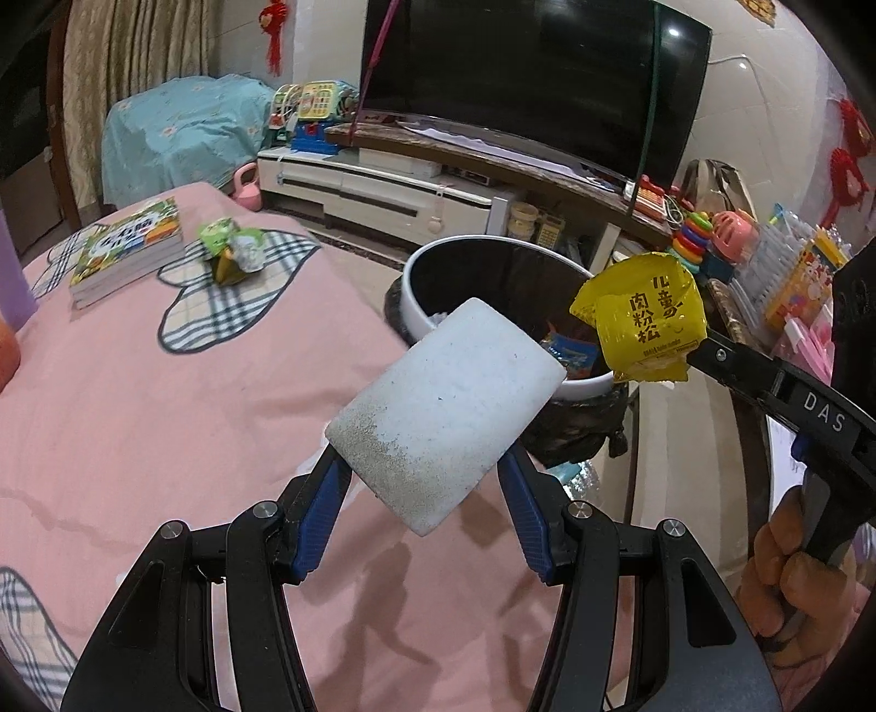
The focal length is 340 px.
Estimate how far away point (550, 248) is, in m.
1.011
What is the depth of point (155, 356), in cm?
21.0
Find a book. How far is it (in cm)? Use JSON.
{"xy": [141, 243], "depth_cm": 27.4}
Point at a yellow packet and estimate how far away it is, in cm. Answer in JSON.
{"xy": [643, 305], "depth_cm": 11.0}
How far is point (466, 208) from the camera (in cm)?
100.8
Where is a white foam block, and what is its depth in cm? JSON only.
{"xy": [421, 436], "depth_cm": 10.1}
